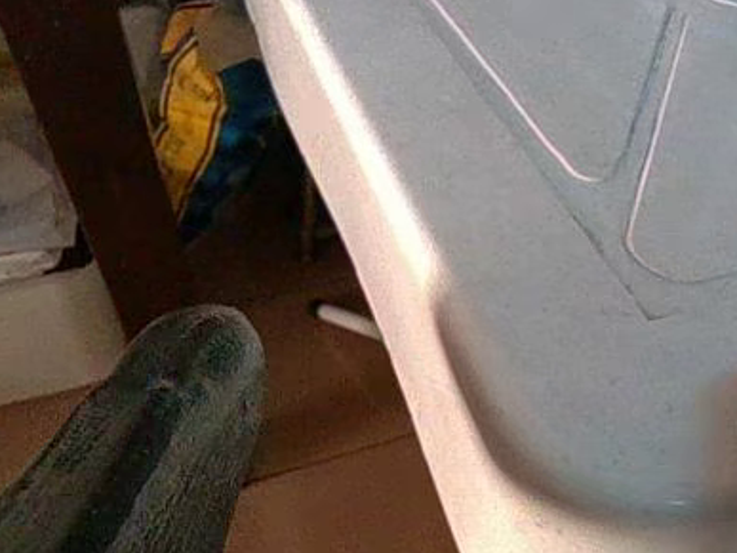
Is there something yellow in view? Yes, near the top left.
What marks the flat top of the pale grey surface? It has thin grooved or raised lines forming angular shapes with rounded corners.
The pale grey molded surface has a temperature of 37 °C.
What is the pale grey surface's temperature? 37 °C
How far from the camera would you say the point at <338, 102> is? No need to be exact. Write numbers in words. Seven inches
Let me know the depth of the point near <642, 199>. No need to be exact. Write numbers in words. Five inches
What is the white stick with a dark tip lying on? The brown floor.
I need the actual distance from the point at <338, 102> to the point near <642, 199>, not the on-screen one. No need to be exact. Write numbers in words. Three inches
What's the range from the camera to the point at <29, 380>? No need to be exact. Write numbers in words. Thirty-eight inches
